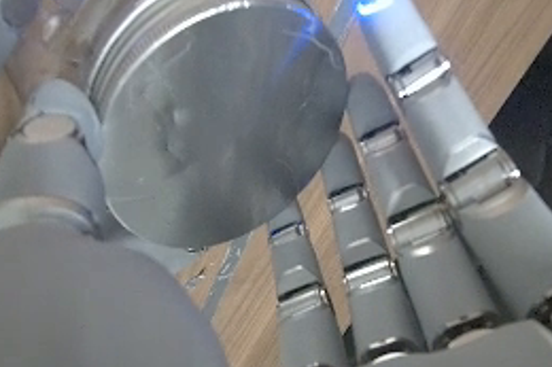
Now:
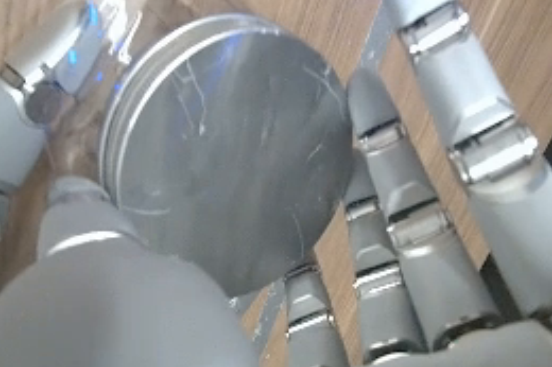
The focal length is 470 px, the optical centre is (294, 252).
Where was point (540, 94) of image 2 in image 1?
out of view
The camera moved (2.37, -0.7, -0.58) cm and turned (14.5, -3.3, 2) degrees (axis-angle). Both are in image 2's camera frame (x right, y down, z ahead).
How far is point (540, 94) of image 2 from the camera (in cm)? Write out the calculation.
Match in image 1: out of view, so can't triangulate
Depth ≈ 39.0 cm
